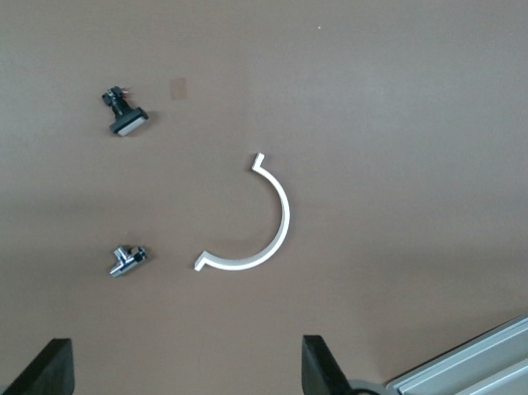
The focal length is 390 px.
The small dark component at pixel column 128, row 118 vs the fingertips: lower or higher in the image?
Higher.

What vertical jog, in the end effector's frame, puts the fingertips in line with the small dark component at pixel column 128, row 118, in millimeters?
Up: 139 millimeters.

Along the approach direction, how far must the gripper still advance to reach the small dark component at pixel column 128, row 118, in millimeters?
~382 millimeters.

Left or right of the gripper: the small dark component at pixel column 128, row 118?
Left.

